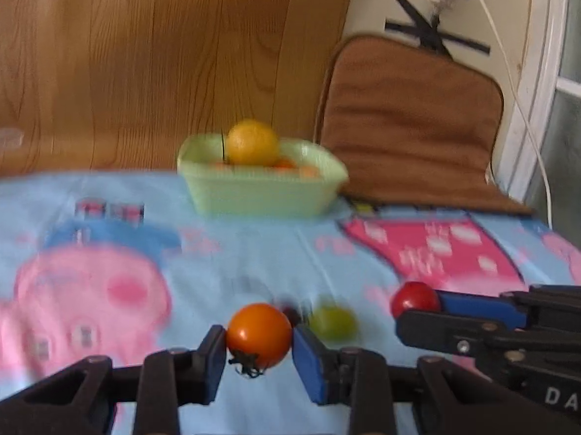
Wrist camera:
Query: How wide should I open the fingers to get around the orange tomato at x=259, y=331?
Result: ~2.7 centimetres.
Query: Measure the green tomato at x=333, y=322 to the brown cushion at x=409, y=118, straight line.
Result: ~46.6 centimetres.
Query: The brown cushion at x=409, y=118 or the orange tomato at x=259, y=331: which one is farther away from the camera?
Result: The brown cushion.
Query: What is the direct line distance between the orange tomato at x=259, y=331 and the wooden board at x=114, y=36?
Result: ~46.7 centimetres.
